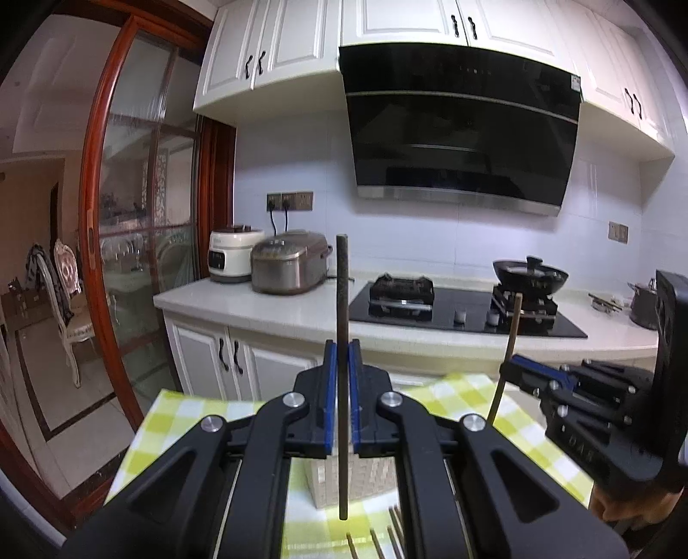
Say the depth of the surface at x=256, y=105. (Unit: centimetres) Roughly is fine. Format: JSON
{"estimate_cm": 98}

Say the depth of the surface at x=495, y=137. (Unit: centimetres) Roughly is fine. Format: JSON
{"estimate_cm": 74}

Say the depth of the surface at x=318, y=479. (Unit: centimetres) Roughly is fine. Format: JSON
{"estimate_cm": 25}

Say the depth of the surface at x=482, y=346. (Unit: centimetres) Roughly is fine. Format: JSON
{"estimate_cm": 57}

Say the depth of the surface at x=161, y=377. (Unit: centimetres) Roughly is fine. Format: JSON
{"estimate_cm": 108}

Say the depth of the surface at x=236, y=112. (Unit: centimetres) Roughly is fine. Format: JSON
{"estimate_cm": 102}

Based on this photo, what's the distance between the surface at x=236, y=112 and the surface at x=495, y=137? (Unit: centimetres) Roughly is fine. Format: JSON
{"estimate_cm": 115}

